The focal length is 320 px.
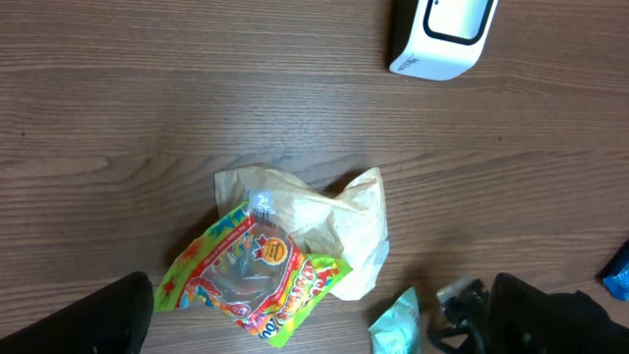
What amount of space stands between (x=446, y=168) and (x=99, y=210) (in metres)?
0.40

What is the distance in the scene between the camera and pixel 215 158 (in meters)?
0.34

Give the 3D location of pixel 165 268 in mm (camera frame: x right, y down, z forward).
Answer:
(-161, 97, 338)

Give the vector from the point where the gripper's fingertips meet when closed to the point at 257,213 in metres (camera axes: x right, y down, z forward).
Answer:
(-0.056, 0.001, 0.216)

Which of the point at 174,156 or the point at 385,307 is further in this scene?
the point at 385,307

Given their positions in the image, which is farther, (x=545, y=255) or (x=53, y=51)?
(x=545, y=255)

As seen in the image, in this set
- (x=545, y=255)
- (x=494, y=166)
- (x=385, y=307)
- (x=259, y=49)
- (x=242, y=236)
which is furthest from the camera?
(x=545, y=255)

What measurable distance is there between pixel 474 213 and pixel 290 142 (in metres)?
0.27

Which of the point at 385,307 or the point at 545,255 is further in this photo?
the point at 545,255

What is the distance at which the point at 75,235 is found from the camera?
0.32 meters

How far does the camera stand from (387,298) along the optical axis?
0.40m

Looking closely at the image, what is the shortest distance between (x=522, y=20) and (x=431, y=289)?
499mm

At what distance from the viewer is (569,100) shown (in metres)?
0.46

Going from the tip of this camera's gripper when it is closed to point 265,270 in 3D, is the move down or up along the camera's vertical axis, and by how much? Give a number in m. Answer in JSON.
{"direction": "down", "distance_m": 0.053}

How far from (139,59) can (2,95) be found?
0.12 m

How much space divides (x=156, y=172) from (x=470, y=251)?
0.40m

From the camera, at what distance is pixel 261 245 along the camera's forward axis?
0.978 ft

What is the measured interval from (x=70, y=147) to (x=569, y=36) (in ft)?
2.12

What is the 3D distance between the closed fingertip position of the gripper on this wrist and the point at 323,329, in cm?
32.7

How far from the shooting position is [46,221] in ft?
1.01

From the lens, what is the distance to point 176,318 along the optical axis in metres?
0.07

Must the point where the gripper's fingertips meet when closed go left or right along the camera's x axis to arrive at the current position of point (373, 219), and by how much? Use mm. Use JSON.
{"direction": "right", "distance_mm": 62}

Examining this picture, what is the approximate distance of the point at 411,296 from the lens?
391 millimetres

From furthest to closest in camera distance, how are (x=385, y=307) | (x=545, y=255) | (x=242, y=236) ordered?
(x=545, y=255), (x=385, y=307), (x=242, y=236)

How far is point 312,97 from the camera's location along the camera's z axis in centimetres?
36.8

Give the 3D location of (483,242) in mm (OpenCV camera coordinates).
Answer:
(229, 89, 436)

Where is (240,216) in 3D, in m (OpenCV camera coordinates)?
(-0.069, 0.035, 0.290)
